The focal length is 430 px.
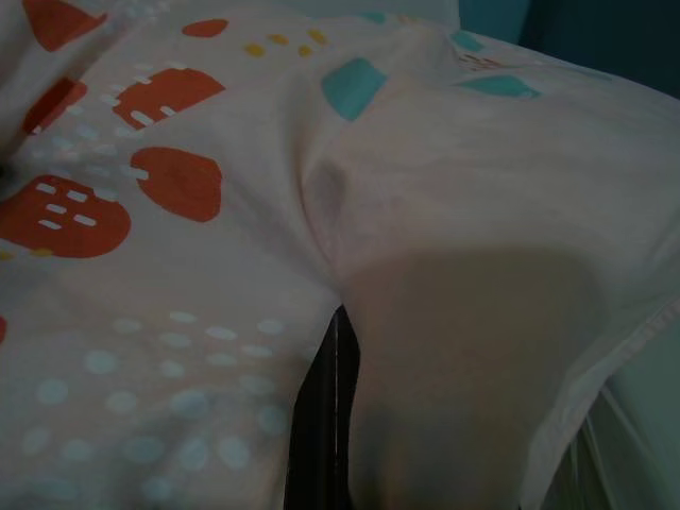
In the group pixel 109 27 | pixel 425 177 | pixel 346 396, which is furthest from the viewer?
pixel 109 27

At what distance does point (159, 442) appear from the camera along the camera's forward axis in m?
0.08

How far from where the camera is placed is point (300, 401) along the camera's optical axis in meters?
0.07

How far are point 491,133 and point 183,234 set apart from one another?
8.6 centimetres

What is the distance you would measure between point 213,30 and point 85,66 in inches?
1.72

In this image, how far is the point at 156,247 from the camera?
11.3 centimetres

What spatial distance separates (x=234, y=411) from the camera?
0.278 feet

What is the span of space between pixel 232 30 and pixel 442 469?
0.15 meters

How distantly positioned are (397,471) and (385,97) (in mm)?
105

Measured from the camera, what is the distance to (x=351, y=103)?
132 mm

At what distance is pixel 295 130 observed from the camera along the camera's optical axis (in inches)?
4.80

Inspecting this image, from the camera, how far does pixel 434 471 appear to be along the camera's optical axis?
6.8 cm

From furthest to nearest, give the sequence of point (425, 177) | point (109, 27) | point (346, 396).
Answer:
1. point (109, 27)
2. point (425, 177)
3. point (346, 396)

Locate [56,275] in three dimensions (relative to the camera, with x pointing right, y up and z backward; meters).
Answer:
(-0.066, -0.006, -0.103)

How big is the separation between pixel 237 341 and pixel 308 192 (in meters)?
0.04

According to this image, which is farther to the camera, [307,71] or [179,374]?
[307,71]

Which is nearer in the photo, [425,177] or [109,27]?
[425,177]

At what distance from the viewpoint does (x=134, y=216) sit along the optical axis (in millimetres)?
118

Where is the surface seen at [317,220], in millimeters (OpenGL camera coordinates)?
(-5, 8, -115)

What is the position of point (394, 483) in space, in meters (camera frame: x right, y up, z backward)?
(0.009, -0.037, -0.069)

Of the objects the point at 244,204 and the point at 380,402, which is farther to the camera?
the point at 244,204

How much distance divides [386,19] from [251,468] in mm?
153

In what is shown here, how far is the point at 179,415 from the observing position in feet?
0.27
